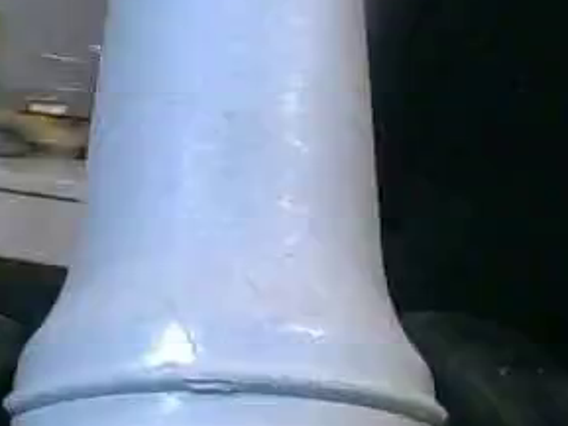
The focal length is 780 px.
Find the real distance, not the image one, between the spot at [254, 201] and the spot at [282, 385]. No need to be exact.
20 mm.
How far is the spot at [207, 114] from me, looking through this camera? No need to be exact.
87 mm.
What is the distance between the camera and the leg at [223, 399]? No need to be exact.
71 mm.
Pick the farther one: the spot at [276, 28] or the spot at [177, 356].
The spot at [276, 28].
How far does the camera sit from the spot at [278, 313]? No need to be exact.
76 mm.
